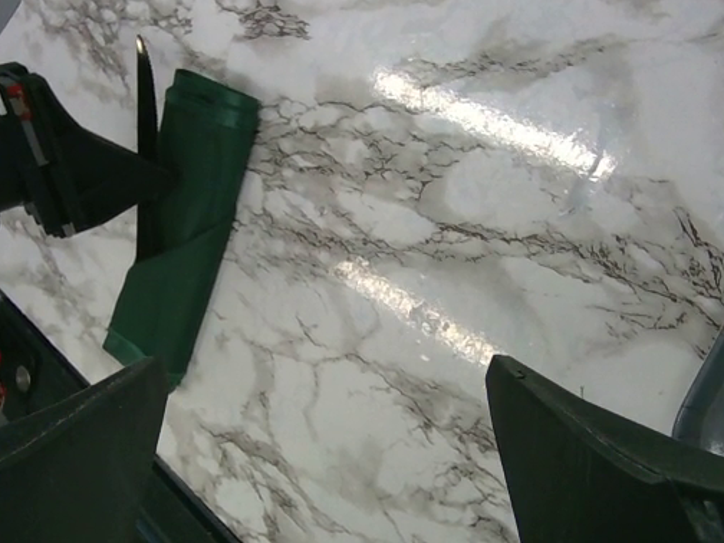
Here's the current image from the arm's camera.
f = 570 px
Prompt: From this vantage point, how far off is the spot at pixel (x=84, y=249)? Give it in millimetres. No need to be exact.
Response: 549 mm from the camera.

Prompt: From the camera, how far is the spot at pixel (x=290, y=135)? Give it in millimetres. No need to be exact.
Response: That's 401 mm.

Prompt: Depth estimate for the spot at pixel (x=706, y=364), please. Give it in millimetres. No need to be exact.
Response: 255 mm.

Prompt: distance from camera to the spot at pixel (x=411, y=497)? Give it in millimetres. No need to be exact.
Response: Roughly 359 mm.

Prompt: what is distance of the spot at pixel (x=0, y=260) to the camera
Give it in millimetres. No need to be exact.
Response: That's 647 mm.

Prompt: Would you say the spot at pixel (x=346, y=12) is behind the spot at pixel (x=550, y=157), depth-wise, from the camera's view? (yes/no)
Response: yes

